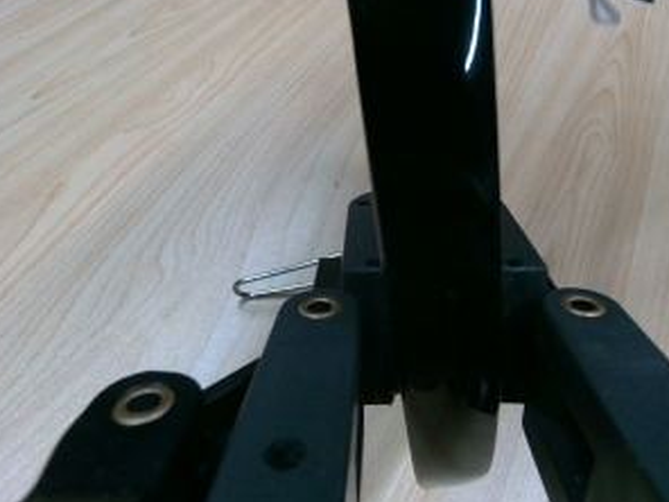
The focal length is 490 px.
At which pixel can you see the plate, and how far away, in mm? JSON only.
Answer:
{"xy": [426, 143], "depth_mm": 63}

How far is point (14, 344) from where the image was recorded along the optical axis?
0.690ft

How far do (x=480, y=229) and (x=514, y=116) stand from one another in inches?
10.07

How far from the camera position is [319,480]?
49 mm

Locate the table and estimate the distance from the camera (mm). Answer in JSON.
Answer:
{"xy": [77, 143], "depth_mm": 276}

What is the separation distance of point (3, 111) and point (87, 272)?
5.03 inches

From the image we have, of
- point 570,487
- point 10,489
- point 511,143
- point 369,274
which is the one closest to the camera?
point 570,487

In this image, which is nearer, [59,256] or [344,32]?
[59,256]

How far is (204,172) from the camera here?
0.264m

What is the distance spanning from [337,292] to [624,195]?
0.786 feet

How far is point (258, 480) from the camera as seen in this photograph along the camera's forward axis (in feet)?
0.164

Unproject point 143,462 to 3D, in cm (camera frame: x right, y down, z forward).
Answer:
(-2.0, 2.3, 5.5)

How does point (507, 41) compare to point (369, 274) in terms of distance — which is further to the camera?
point (507, 41)

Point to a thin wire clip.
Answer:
(276,281)

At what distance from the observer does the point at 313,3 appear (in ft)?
1.185

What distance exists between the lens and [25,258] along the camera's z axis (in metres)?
0.234

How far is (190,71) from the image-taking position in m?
0.313

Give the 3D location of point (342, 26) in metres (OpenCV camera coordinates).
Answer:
(0.006, -0.159, 0.345)

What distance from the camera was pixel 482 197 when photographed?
0.216ft

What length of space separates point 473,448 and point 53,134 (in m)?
0.279
